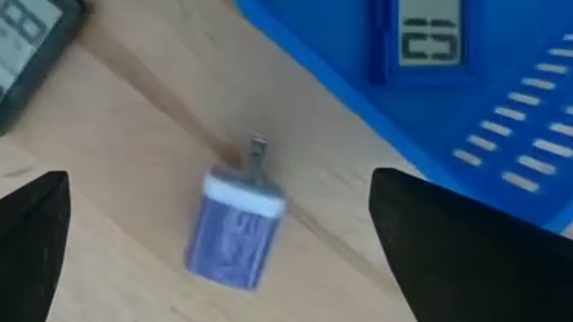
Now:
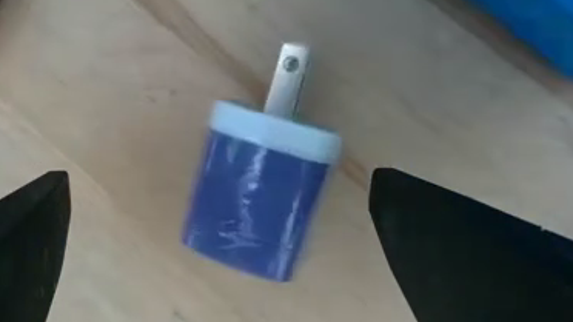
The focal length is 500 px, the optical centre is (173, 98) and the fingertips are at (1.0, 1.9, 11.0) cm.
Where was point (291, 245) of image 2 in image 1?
[257, 267]
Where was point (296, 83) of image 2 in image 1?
[260, 165]
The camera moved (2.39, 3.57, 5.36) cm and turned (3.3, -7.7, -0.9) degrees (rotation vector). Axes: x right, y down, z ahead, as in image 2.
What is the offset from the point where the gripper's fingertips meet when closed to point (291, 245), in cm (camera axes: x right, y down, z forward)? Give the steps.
Same point in image 1: (257, 267)
Lens distortion: small
With the camera's turn undone = (257, 267) rotated by (-3.3, 7.7, 0.9) degrees = (328, 308)
Disparity in y = 308 − 245 = 63 px
Pixels from centre = 308 − 98 = 210 px
Depth = (focal length × move down − pixels from centre × move ahead) / disparity = (500 × 3.57 − 210 × 5.36) / 63 = (1785 − 1125.6) / 63 = 659.4 / 63 = 10.5 cm
Right of the camera = (x − centre x) × depth / focal length = (291 − 173) × 10.5 / 500 = 2.5 cm
Down from the camera = (y − centre y) × depth / focal length = (245 − 98) × 10.5 / 500 = 3.1 cm
From the fingertips = (right, down, depth) − fingertips = (2.5, 3.1, 10.5) − (1.0, 1.9, 11.0) = (1.5, 1.2, -0.5) cm
Is that point where the fingertips would close? yes
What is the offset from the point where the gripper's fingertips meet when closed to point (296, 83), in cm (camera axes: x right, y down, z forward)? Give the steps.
Same point in image 1: (260, 165)
Lens distortion: small
With the camera's turn undone = (260, 165) rotated by (-3.3, 7.7, 0.9) degrees = (331, 199)
Disparity in y = 199 − 83 = 116 px
Pixels from centre = 199 − 98 = 101 px
Depth = (focal length × move down − pixels from centre × move ahead) / disparity = (500 × 3.57 − 101 × 5.36) / 116 = (1785 − 541.36) / 116 = 1243.64 / 116 = 10.7 cm
Right of the camera = (x − centre x) × depth / focal length = (296 − 173) × 10.7 / 500 = 2.6 cm
Down from the camera = (y − centre y) × depth / focal length = (83 − 98) × 10.7 / 500 = -0.3 cm
From the fingertips = (right, down, depth) − fingertips = (2.6, -0.3, 10.7) − (1.0, 1.9, 11.0) = (1.6, -2.2, -0.3) cm
Is that point where the fingertips would close? no
